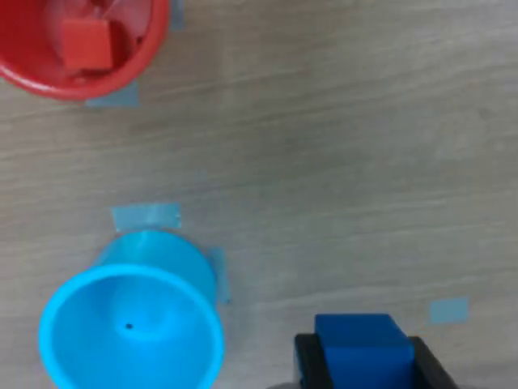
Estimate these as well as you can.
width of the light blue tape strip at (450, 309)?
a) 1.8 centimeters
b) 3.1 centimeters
a

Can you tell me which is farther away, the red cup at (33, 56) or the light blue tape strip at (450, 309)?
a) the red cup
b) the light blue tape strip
b

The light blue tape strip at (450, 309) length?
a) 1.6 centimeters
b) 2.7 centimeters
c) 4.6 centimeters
b

